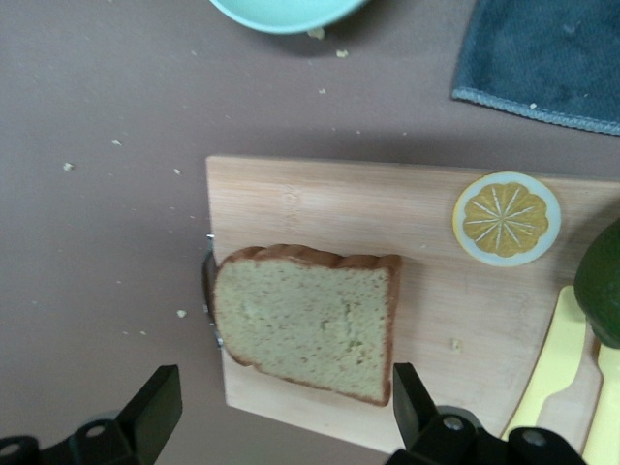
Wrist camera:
- How far and in which direction is the brown wholemeal bread slice from the gripper's fingertips? Give it as x, y, z in centimeters using camera axes x right, y down, z forward.
= (0.5, 0.0, 11.3)
